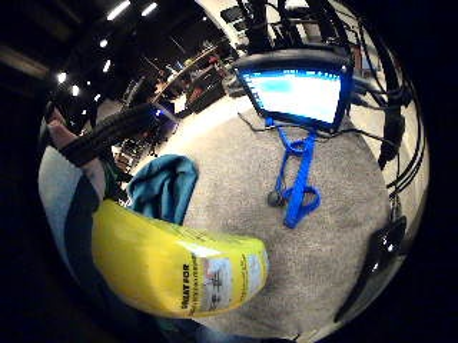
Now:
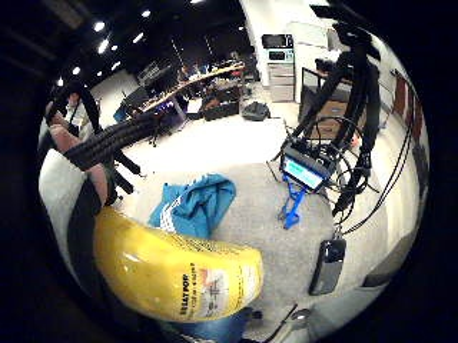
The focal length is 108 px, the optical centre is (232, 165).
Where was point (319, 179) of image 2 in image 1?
moved
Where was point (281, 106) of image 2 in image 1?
hidden
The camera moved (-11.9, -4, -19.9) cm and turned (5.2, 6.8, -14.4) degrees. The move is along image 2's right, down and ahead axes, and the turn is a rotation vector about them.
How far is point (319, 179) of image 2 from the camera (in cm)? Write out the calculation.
Same point in image 1: it moved, so can't triangulate
Depth by eye ≈ 20.1 cm
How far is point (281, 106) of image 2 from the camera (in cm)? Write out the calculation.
Same point in image 1: hidden, so can't triangulate
Depth by eye ≈ 157.9 cm
